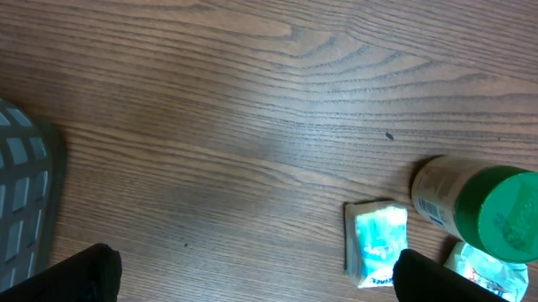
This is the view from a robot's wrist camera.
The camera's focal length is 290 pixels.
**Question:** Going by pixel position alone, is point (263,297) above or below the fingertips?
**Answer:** In the 2D image, point (263,297) is below the fingertips.

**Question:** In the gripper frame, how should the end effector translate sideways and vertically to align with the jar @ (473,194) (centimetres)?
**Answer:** Go 15.5 cm to the right and 3.8 cm down.

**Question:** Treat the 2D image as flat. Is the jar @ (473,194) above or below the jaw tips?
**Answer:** In the 2D image, the jar @ (473,194) is above the jaw tips.

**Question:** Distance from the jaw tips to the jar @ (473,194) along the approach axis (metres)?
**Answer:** 0.100 m from the fingertips.

